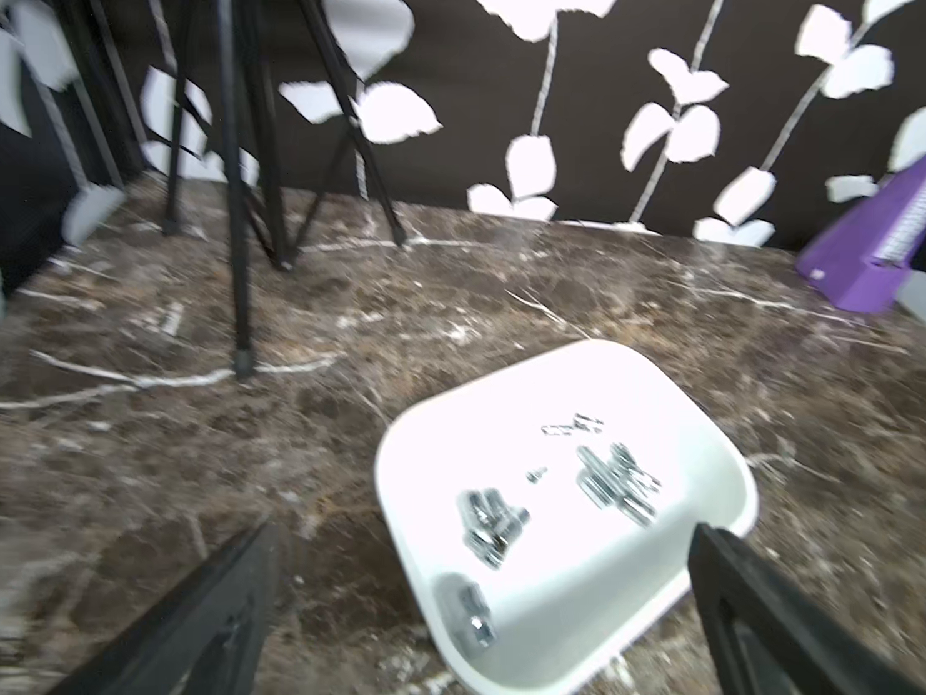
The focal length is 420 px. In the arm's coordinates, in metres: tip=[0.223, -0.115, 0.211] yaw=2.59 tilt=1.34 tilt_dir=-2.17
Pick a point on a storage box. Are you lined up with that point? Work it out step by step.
Storage box: pixel (550, 361)
Going straight down, the gripper lands: below the image
Offset right in the image ≈ 0.079 m
Offset up in the image ≈ 0.198 m
Image right, in the arm's axes = (cos(yaw), sin(yaw)) = (cos(2.59), sin(2.59)) = (-0.852, 0.524)
Image up, in the arm's axes = (-sin(yaw), cos(yaw)) = (-0.524, -0.852)
Move = offset right × image right + offset up × image up = 0.079 × (-0.852, 0.524) + 0.198 × (-0.524, -0.852) = (-0.171, -0.127) m
New position = tip + move = (0.223, -0.115) + (-0.171, -0.127) = (0.052, -0.242) m
Length of the move = √((-0.171)² + (-0.127)²) = 0.213 m
Lined up (within 0.02 m)? 0.213 ≥ 0.02, so no
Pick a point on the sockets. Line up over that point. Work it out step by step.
Sockets: pixel (613, 483)
Going straight down, the gripper lands: below the image
Offset right in the image ≈ 0.140 m
Offset up in the image ≈ 0.133 m
Image right, in the arm's axes = (cos(yaw), sin(yaw)) = (cos(2.59), sin(2.59)) = (-0.852, 0.524)
Image up, in the arm's axes = (-sin(yaw), cos(yaw)) = (-0.524, -0.852)
Move = offset right × image right + offset up × image up = 0.140 × (-0.852, 0.524) + 0.133 × (-0.524, -0.852) = (-0.189, -0.040) m
New position = tip + move = (0.223, -0.115) + (-0.189, -0.040) = (0.034, -0.155) m
Length of the move = √((-0.189)² + (-0.040)²) = 0.193 m
Lined up already (within 0.02 m)? 0.193 ≥ 0.02, so no
